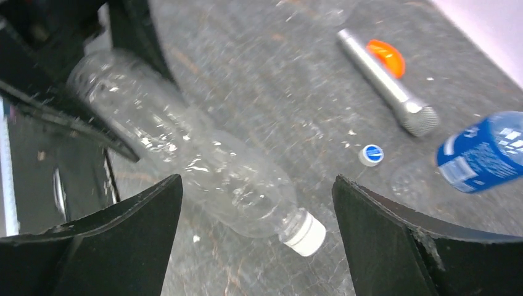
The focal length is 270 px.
Is the bottle at <237, 184> to your left, gripper-wise?
=> Yes
Estimate the left/right move needed to align the gripper with the cap at <306, 242>. I need it in cm. Number only. Use signs: + is right.
=> 3.5
How much does the wrist need to advance for the fingertips to be even with the bottle at <237, 184> in cm? Number only.
=> 1.2
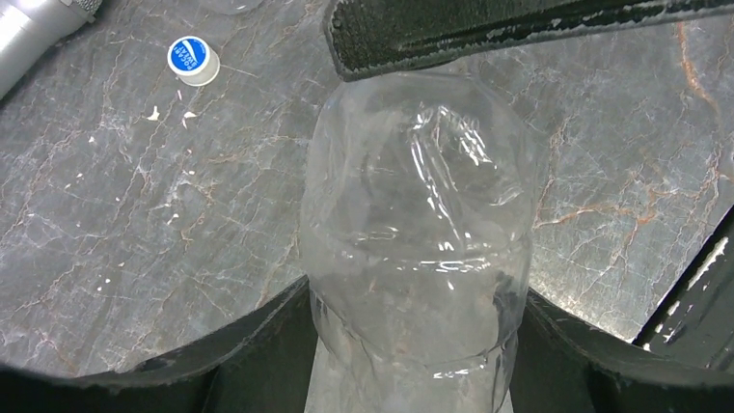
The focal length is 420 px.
Is the cap at <194, 63> to your left, gripper-wise?
=> Yes
How much does the wrist need to advance for the fingertips to be even with the cap at <194, 63> in cm? Number only.
=> 18.8
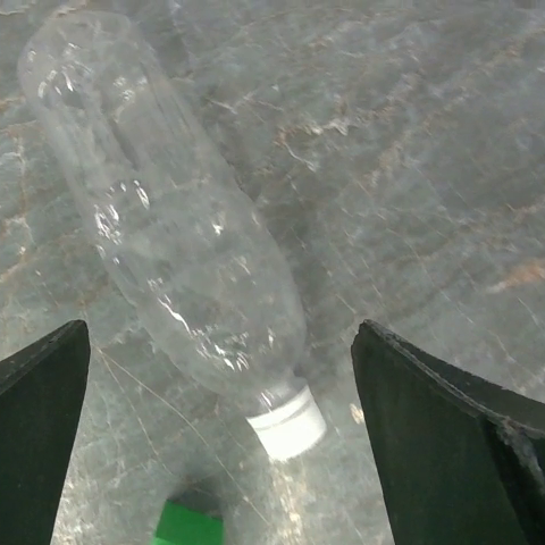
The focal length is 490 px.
Is the cap at <290, 426> to your left, gripper-wise?
=> No
How much does the wrist need to advance for the fingertips to be even with the bottle at <186, 246> in cm? Number only.
=> 6.0
